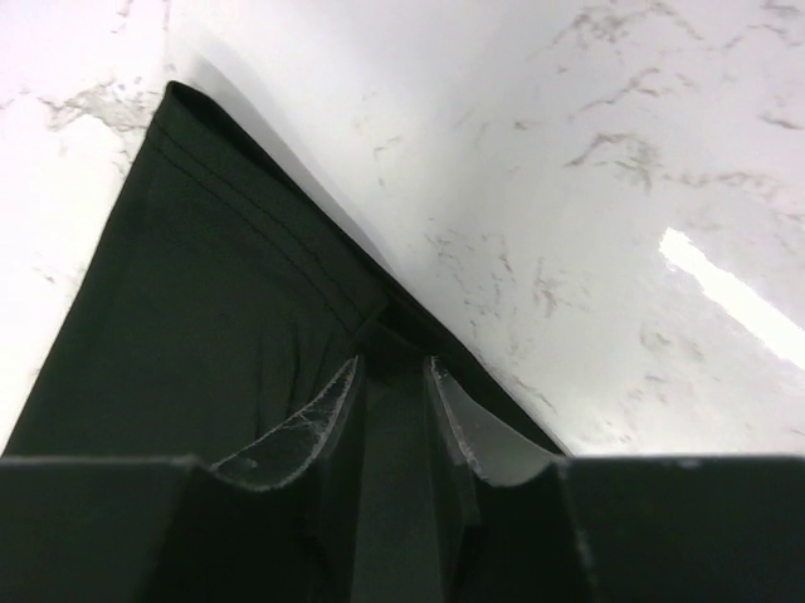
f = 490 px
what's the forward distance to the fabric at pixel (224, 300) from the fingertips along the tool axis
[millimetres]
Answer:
36 mm.
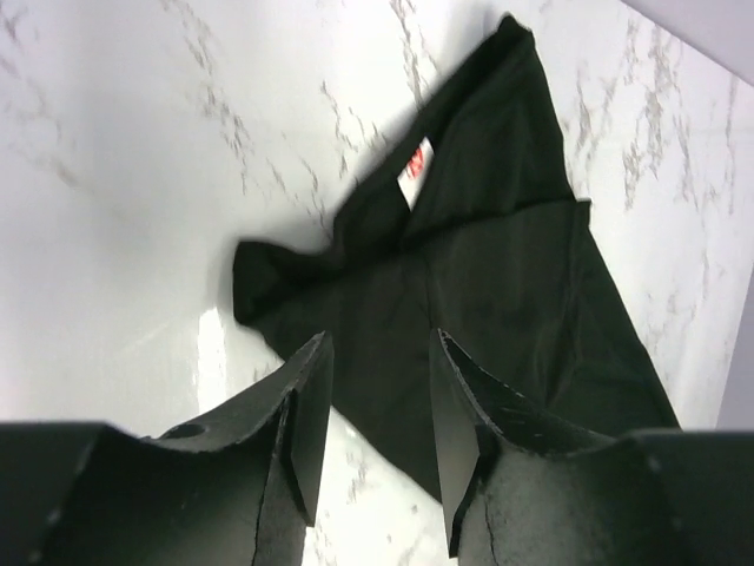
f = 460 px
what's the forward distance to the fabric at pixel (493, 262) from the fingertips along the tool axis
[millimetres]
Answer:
99 mm.
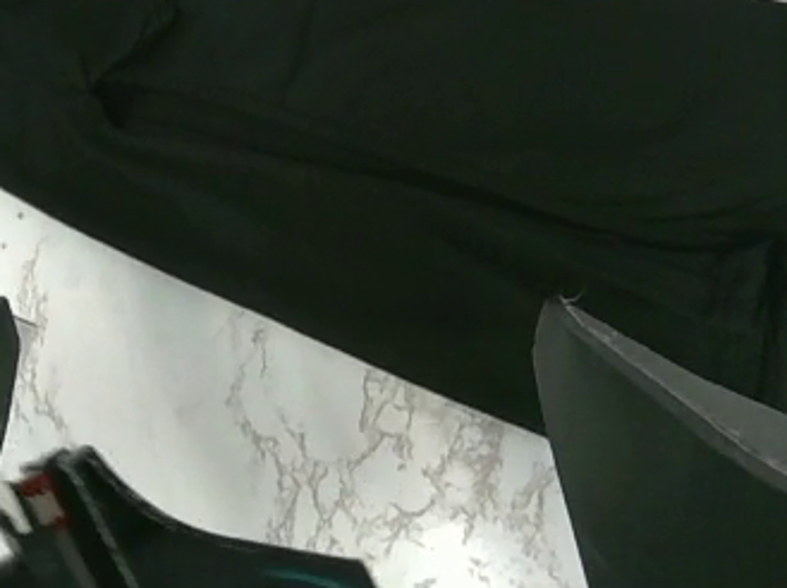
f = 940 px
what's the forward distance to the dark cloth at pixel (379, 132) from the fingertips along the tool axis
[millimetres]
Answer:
246 mm.
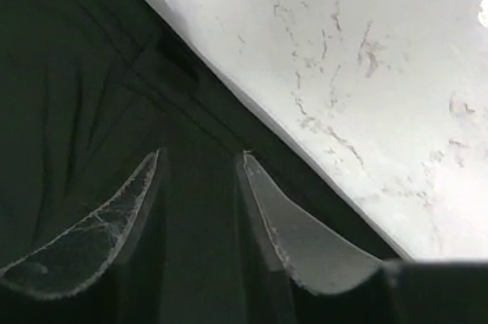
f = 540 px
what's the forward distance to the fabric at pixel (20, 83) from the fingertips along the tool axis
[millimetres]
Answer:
59 mm.
